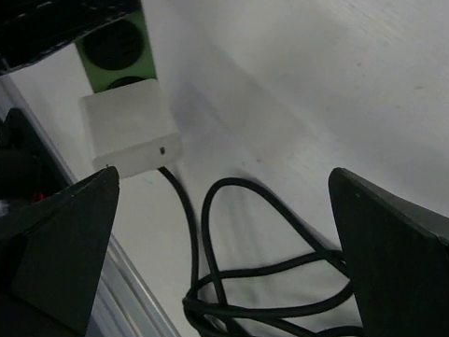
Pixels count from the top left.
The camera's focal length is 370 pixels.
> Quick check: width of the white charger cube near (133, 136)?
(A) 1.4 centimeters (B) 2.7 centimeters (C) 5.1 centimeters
C
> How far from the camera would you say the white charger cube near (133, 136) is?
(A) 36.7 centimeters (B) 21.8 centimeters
B
